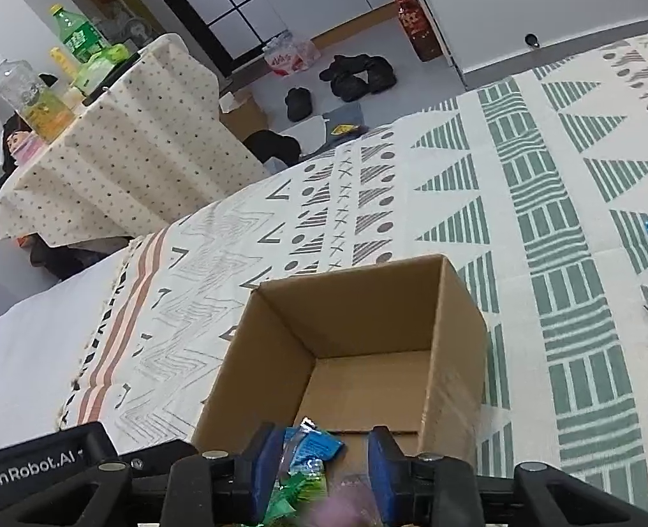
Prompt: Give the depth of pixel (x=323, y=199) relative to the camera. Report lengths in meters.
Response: 0.606 meters

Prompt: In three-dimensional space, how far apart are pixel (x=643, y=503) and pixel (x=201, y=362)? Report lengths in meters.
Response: 0.438 meters

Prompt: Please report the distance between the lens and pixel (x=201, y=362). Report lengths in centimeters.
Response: 49.9 centimeters

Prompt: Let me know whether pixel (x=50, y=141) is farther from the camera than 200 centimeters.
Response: No

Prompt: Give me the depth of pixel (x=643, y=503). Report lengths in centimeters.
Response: 19.7 centimeters

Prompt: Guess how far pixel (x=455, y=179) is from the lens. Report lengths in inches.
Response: 19.4 inches

